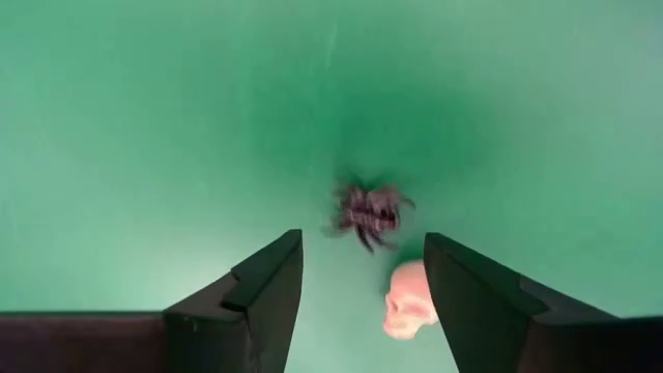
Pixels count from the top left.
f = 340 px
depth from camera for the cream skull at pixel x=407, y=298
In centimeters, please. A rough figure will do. approx. 12 centimeters
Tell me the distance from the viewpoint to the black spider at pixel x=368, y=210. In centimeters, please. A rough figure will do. approx. 12 centimeters
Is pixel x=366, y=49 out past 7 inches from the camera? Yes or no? no
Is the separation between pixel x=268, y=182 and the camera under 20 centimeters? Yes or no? yes
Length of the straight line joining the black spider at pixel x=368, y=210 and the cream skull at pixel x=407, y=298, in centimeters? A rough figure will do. approx. 4 centimeters
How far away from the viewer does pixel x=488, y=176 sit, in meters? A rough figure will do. approx. 0.12 meters
